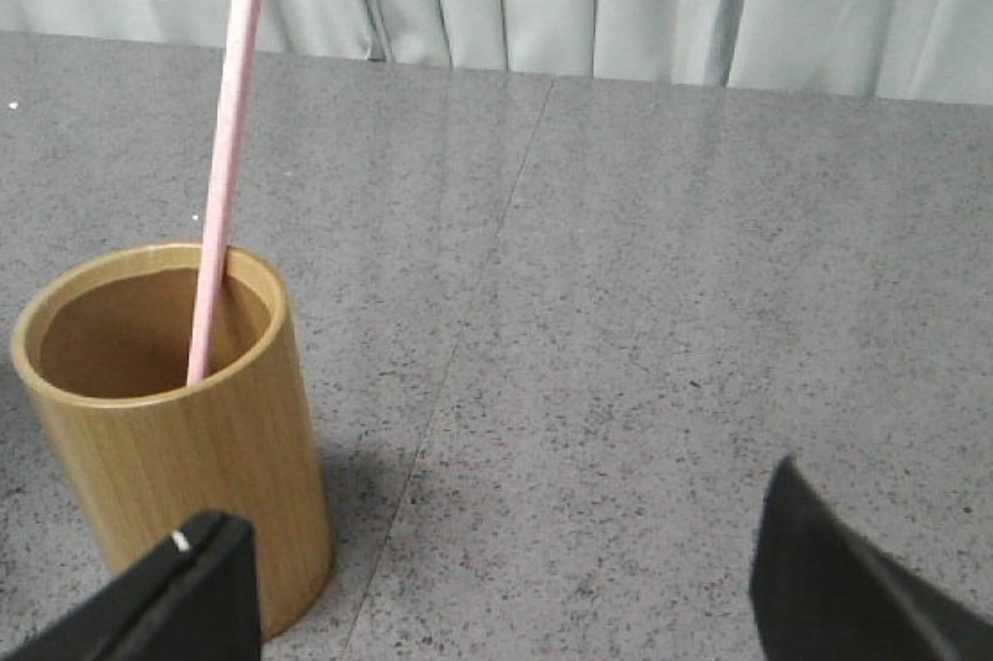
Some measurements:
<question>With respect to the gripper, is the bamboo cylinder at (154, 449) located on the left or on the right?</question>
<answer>left</answer>
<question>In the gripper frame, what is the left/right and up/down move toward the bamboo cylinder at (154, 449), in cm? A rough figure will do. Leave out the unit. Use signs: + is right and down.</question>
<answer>(-10, 5)</answer>
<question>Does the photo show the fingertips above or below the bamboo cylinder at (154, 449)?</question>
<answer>below</answer>
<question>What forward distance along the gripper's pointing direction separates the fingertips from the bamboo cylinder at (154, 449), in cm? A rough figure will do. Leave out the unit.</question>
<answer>13</answer>
